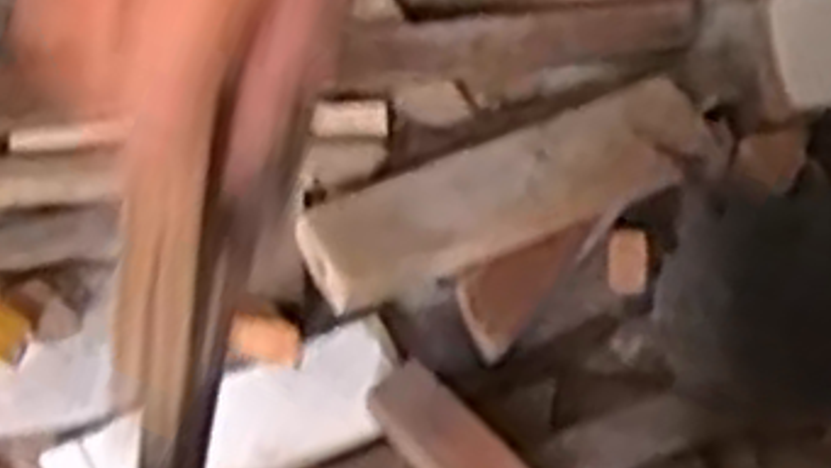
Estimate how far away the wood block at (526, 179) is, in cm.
82.4
